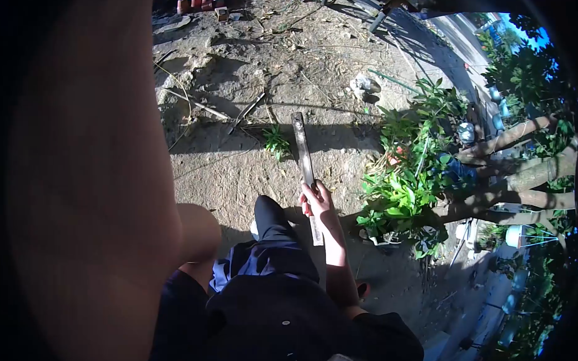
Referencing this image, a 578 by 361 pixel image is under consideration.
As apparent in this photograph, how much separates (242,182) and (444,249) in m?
2.554

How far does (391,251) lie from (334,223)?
5.328 ft

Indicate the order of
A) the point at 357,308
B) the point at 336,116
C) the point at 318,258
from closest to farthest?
the point at 357,308 < the point at 318,258 < the point at 336,116

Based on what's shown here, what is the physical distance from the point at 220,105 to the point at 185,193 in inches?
29.93

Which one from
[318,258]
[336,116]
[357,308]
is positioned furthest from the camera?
[336,116]

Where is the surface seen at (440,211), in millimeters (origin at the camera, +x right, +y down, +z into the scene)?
(1022, 203, 986)

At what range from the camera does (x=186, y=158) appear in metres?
1.354

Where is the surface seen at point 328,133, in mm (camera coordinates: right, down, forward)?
(343, -415, 1614)

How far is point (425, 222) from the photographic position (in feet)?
3.848

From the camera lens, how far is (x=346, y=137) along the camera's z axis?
1631 mm

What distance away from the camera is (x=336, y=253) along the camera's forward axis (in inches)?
17.32

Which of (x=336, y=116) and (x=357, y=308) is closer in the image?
(x=357, y=308)

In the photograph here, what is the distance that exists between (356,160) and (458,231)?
1.969 m

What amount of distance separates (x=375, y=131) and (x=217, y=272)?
1.790m

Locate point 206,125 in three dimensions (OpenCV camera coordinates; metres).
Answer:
(-0.670, -0.447, 1.405)

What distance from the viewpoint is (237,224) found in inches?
55.42

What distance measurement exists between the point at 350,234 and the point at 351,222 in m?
0.099

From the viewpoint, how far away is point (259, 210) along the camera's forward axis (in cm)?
83.5

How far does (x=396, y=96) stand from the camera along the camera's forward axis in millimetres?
1708

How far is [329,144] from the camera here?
158.5 centimetres

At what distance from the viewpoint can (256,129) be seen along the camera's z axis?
1492 millimetres
